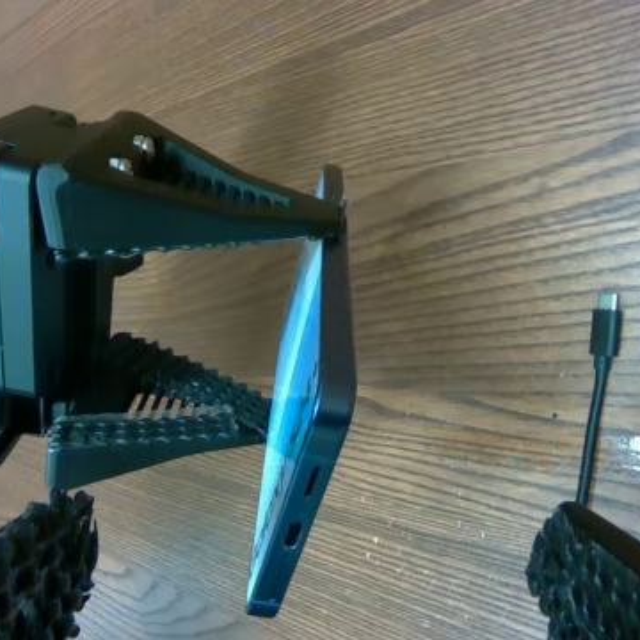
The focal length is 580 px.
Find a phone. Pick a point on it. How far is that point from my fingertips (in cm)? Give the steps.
Where the fingertips would meet: at (326, 529), depth ≈ 9.5 cm
Phone: at (315, 383), depth ≈ 11.3 cm
Forward = object depth − fingertip depth = 11.3 − 9.5 = 1.8 cm
Right of the fingertips ≈ -0.2 cm
Down from the fingertips ≈ -2.2 cm
Total distance = √(forward² + right² + down²) = √(1.8² + (-0.2)² + (-2.2)²) = 2.8 cm
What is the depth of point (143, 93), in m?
0.490
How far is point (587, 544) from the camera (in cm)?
8.2
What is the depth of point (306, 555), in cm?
35.5
